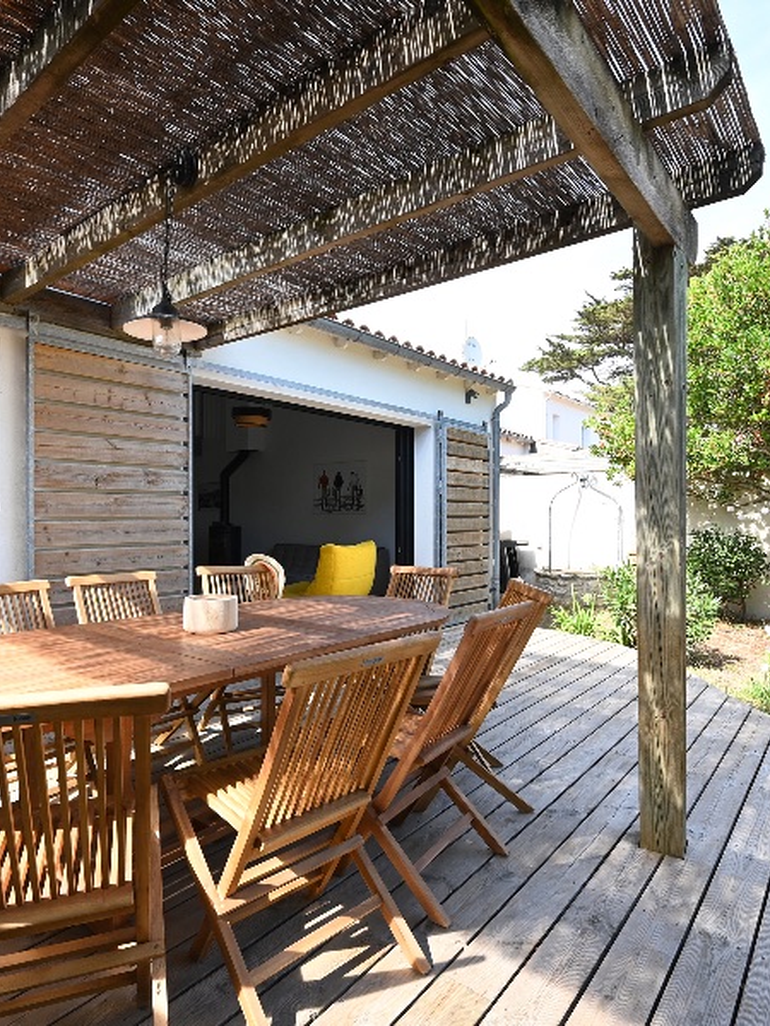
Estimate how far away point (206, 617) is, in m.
2.494
